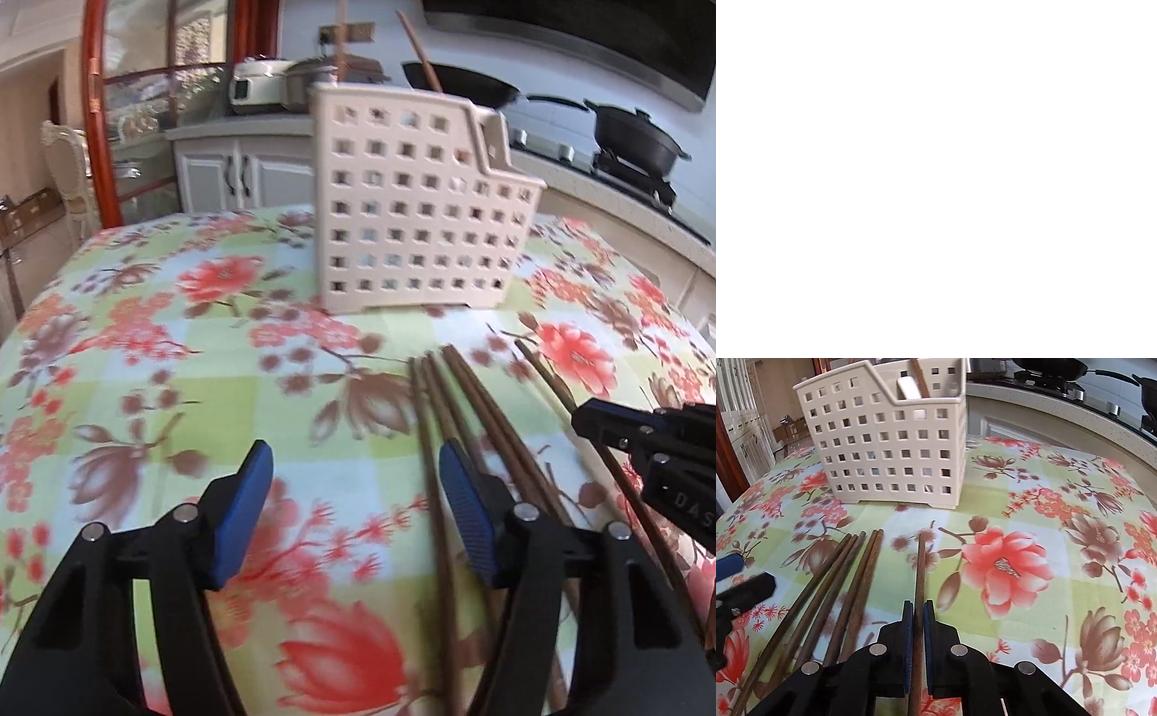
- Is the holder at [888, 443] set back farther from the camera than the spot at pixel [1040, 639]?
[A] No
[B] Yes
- B
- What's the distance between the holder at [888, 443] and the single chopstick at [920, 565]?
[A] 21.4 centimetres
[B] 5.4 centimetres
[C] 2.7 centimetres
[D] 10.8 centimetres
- D
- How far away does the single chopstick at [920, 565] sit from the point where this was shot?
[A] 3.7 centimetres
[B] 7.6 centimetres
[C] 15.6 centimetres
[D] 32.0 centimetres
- C
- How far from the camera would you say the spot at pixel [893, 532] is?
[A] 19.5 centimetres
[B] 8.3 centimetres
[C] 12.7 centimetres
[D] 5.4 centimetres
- A
